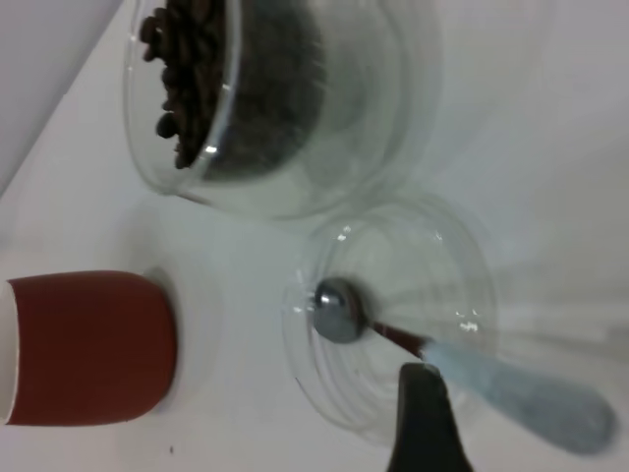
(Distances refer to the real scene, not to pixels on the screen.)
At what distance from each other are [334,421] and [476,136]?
124 mm

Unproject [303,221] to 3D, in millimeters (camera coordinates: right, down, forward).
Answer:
(-3, -9, 263)

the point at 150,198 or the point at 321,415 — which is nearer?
the point at 321,415

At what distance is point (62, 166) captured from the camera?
576mm

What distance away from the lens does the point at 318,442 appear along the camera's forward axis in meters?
0.248

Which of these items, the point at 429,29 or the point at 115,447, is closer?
the point at 429,29

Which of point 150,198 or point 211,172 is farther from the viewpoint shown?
point 150,198

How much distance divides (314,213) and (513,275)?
0.327ft

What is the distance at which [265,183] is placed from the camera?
0.288 m

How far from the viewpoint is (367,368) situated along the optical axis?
0.226 meters

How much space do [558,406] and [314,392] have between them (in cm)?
10.9

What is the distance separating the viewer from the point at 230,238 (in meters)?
0.314

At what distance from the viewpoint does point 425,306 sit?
0.205 metres

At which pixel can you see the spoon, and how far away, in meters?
(511, 387), 0.178 meters

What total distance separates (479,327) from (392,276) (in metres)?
0.040

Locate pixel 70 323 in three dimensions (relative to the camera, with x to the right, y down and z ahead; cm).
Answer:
(-12.8, 4.4, 32.4)

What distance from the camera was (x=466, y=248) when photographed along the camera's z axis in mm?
192

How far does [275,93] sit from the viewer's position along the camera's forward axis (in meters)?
0.188
